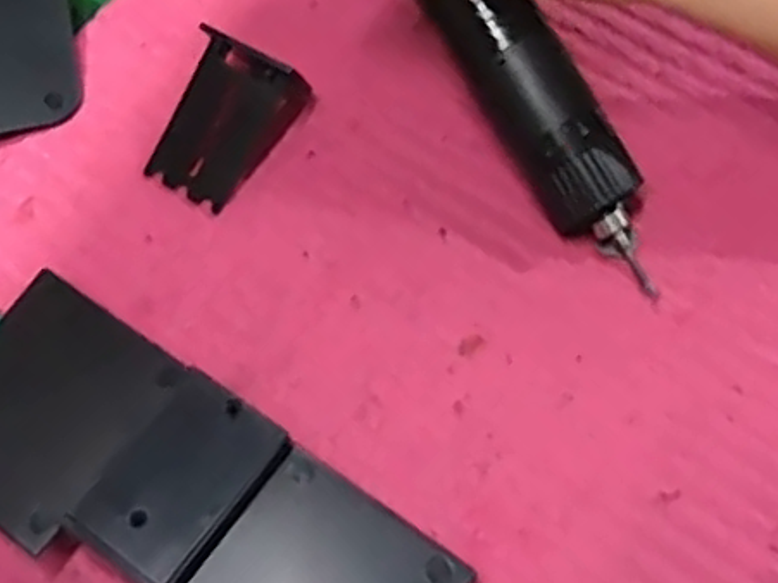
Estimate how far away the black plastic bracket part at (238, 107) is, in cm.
36.4
